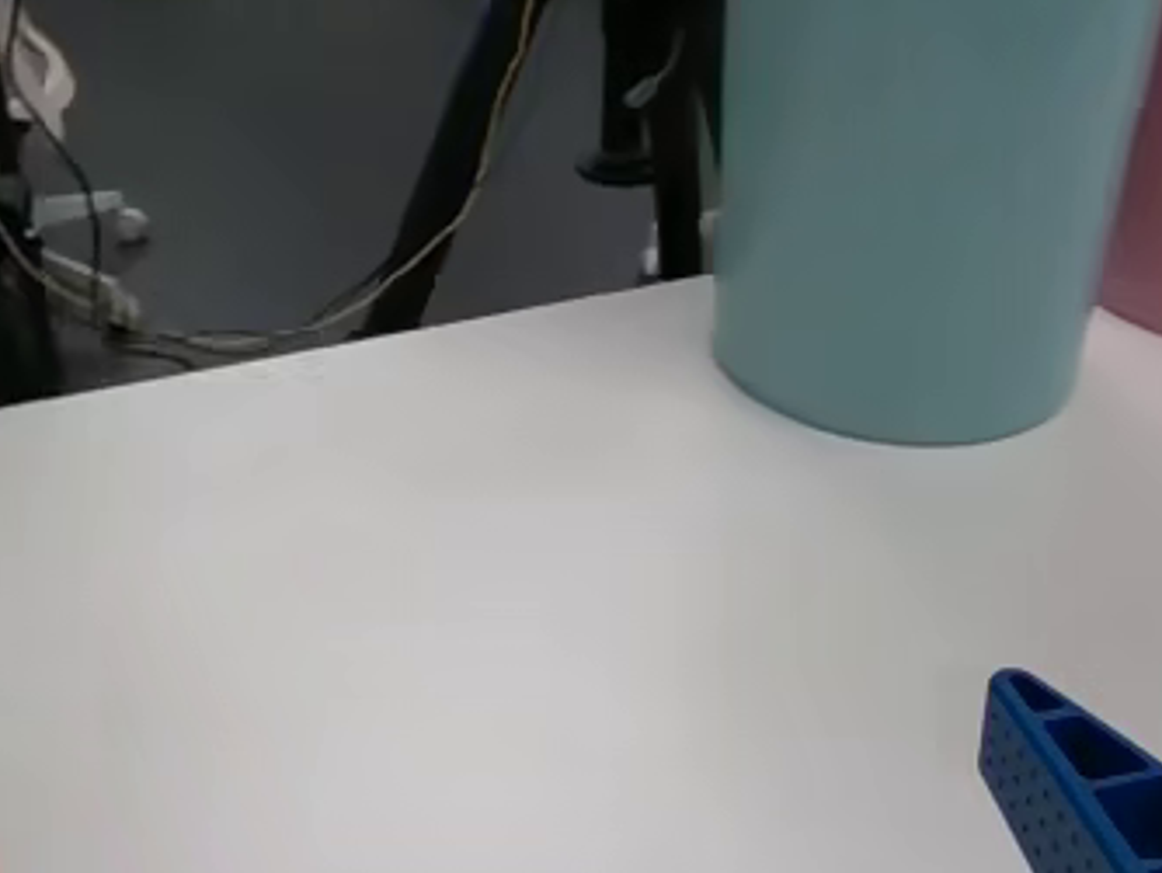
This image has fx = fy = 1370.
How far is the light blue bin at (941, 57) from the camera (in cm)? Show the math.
Physical size ≈ 14.2 cm
Edges: (726, 100), (1137, 113)
Size in the image = √((1137 − 726)² + (113 − 100)²) = 411 px
Distance from the camera = focal length × physical size / size in the image = 1370 × 14.2 / 411 = 47.3 cm
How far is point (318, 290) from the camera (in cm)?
252.6
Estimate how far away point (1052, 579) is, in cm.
44.0
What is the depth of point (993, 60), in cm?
43.8
